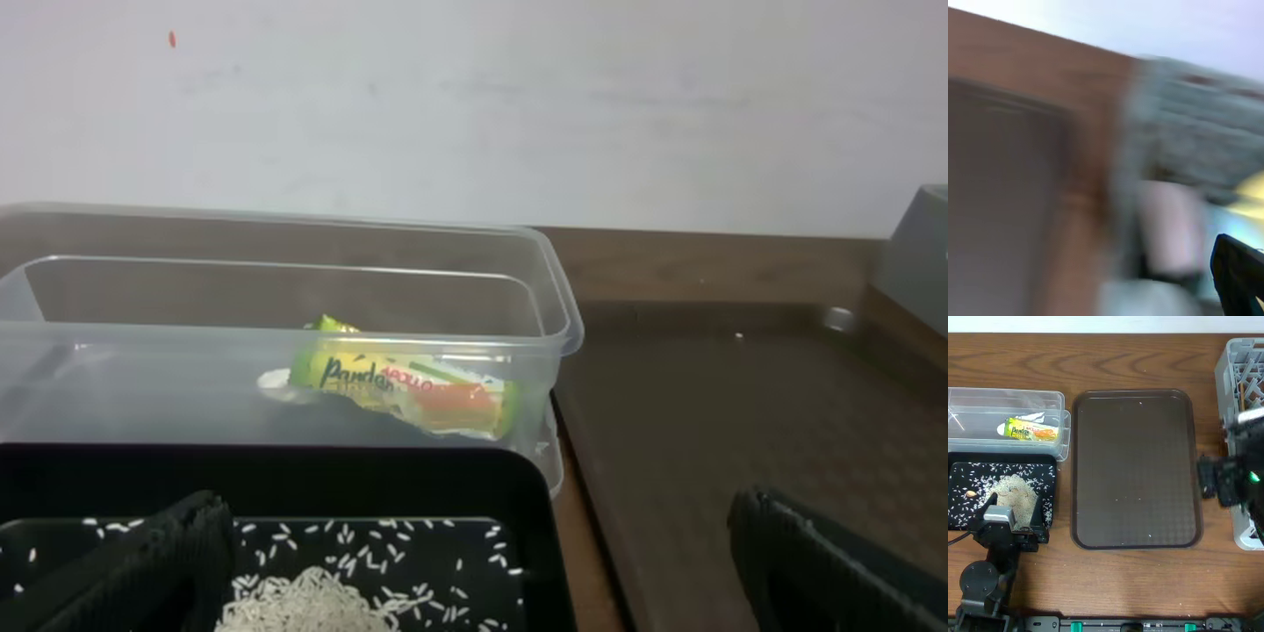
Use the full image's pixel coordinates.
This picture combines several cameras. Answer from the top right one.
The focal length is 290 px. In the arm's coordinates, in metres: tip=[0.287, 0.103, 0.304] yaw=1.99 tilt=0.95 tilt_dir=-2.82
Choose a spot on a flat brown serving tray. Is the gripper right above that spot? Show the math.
Flat brown serving tray: at (963, 176)
Going straight down, the gripper lands at: (1035, 303)
Error right in the image ≈ -0.119 m
Error up in the image ≈ 0.172 m
Image right, in the arm's axes = (cos(yaw), sin(yaw)) = (cos(1.99), sin(1.99)) = (-0.407, 0.913)
Image up, in the arm's axes = (-sin(yaw), cos(yaw)) = (-0.913, -0.407)
Move = error right × image right + error up × image up = -0.119 × (-0.407, 0.913) + 0.172 × (-0.913, -0.407) = (-0.109, -0.179) m
Target = tip + move = (0.287, 0.103) + (-0.109, -0.179) = (0.178, -0.076) m
Length of the move = √((-0.109)² + (-0.179)²) = 0.210 m
Lined up (within 0.02 m)? 0.210 ≥ 0.02, so no
